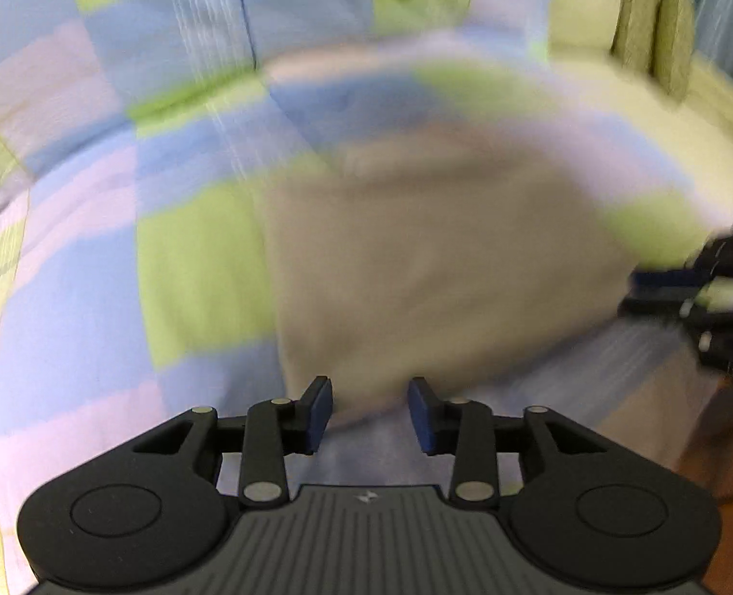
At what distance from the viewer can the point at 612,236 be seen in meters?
0.188

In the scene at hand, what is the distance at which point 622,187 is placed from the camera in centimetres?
21.8

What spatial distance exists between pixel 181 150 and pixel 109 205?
7.2 centimetres

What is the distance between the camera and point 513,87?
296mm

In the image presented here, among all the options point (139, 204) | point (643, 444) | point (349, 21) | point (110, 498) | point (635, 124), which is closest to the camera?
point (110, 498)

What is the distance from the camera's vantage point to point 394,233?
0.183m

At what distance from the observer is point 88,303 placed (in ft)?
0.535

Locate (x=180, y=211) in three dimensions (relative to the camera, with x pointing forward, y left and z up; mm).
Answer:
(199, 115, 53)

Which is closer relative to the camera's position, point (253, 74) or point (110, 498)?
point (110, 498)

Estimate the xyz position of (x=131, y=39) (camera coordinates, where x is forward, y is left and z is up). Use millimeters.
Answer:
(271, 276, 303)

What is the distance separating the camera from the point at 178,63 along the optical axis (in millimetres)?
330

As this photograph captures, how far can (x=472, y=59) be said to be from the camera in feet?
1.087

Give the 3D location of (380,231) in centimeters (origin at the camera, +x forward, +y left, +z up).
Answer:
(18.3, -0.7, 3.4)

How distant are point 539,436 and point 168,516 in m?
0.082

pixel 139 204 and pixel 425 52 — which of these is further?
pixel 425 52

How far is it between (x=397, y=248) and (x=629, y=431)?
0.478 ft

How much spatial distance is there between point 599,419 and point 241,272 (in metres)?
0.183

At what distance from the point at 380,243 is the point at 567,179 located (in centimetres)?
15.0

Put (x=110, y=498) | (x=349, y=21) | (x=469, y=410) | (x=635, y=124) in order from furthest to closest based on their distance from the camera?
(x=349, y=21) → (x=635, y=124) → (x=469, y=410) → (x=110, y=498)

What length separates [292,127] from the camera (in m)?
0.248

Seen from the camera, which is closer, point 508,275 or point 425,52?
point 508,275

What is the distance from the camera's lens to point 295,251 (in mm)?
173

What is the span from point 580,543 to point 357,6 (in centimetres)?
55.4
